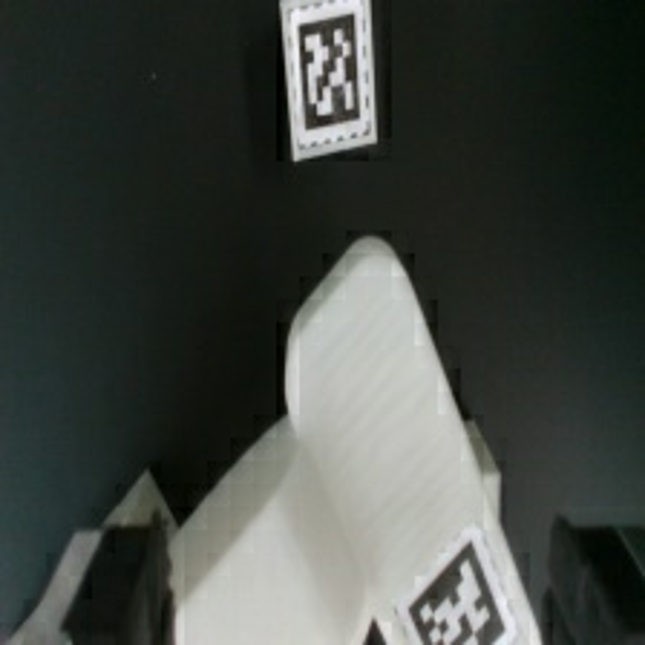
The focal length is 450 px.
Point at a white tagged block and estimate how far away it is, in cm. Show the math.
Pixel: (326, 44)
Opposite edges: (288, 80), (371, 75)
Size in the image = √((371 − 288)² + (80 − 75)²) = 83 px
True size ≈ 2.9 cm
Depth = focal length × true size / size in the image = 450 × 2.9 / 83 = 15.7 cm
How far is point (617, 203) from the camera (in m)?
0.20
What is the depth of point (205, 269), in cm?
19.6
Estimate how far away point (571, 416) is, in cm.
21.5
